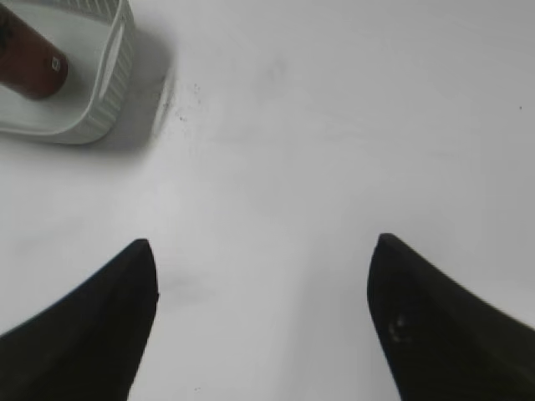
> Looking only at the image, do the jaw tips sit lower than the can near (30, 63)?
yes
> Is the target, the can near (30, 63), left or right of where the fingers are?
left
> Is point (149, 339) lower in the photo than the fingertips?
yes
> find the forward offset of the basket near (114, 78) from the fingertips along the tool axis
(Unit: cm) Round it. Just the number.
25
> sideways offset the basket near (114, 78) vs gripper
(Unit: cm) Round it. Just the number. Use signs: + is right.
-12
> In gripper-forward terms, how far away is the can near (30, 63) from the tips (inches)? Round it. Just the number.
10
